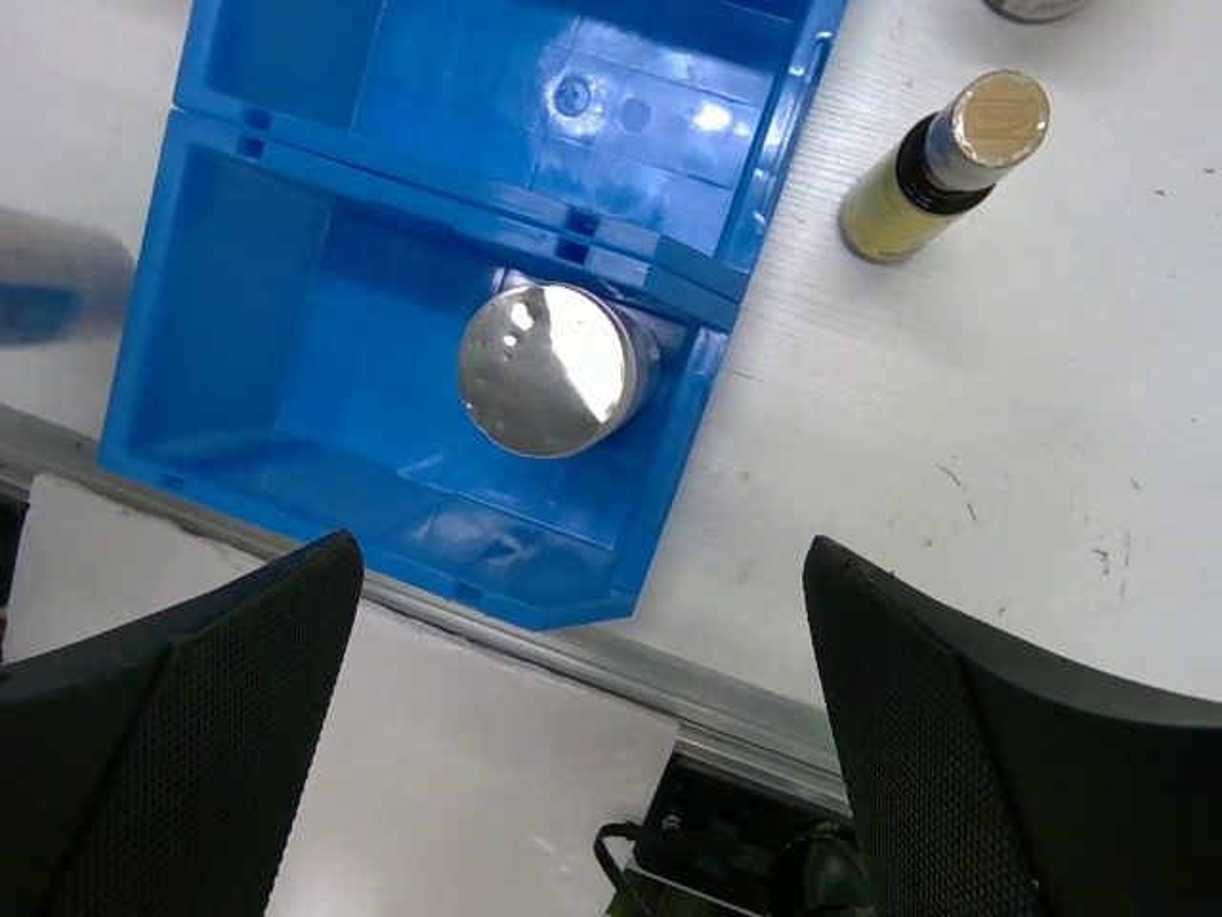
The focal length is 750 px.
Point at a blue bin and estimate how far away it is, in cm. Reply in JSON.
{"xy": [312, 287], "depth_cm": 40.7}
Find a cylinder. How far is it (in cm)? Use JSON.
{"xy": [558, 363], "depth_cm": 24.2}
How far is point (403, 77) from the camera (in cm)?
38.6
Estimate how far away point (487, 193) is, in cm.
28.1
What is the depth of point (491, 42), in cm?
37.8
